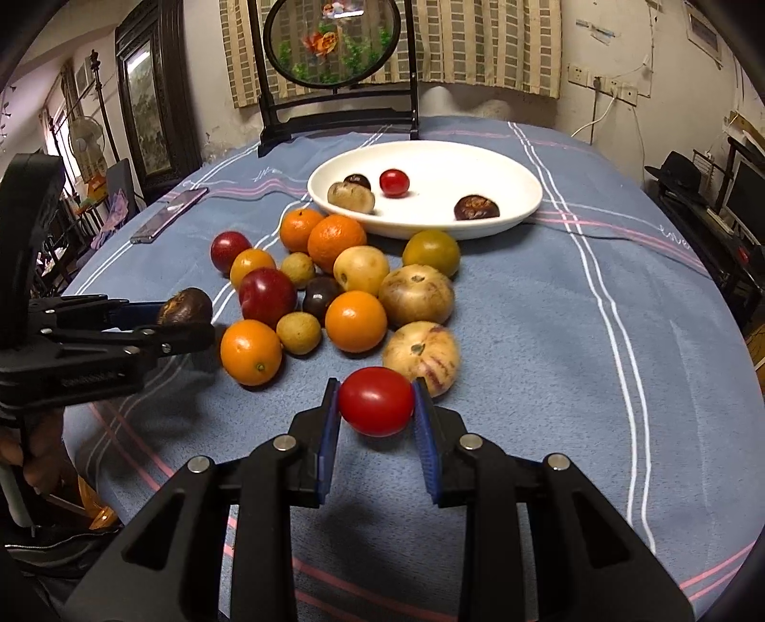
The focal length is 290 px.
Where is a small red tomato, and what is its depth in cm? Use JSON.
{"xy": [377, 401], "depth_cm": 10.3}
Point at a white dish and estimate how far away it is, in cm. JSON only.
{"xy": [516, 192], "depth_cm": 28.5}
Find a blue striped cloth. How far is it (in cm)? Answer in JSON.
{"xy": [551, 336], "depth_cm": 16.6}
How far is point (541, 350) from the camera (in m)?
0.16
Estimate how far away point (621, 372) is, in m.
0.14
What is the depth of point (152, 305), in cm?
16.0
